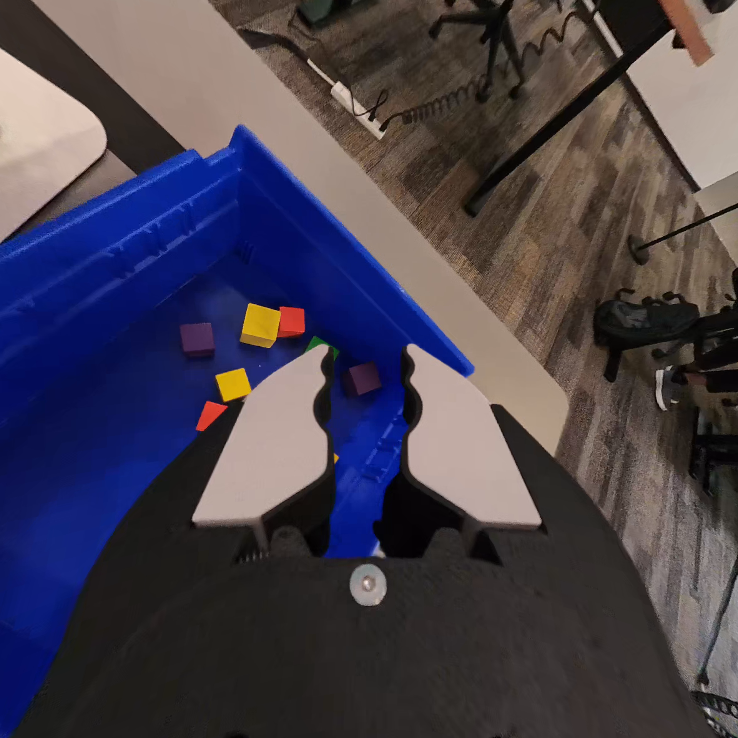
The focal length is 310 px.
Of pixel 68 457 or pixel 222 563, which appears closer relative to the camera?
pixel 222 563

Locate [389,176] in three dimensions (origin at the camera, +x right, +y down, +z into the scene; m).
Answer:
(0.088, -0.839, 1.350)

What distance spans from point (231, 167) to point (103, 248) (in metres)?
0.087

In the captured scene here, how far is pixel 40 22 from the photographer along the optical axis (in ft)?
0.759

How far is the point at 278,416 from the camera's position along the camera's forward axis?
0.088 meters

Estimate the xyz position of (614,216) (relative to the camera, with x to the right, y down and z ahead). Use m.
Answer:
(1.824, -1.131, 2.298)

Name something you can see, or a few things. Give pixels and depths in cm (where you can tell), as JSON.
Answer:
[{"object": "blue box", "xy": [120, 247], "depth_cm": 16.2}, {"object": "purple cube", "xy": [361, 378], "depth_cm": 26.5}, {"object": "green cube", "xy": [314, 341]}]

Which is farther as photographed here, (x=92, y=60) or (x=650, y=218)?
(x=650, y=218)

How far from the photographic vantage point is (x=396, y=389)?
276 mm

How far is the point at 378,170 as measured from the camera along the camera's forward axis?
1329 millimetres

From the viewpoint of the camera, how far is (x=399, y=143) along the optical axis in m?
1.418

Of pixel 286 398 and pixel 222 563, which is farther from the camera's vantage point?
pixel 286 398

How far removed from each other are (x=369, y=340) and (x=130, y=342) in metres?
0.174

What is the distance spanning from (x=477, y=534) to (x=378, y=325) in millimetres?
190

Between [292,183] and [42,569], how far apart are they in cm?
26.8

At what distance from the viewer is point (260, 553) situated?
0.214 ft

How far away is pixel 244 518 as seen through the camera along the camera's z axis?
0.063m

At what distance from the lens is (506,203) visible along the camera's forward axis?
67.12 inches
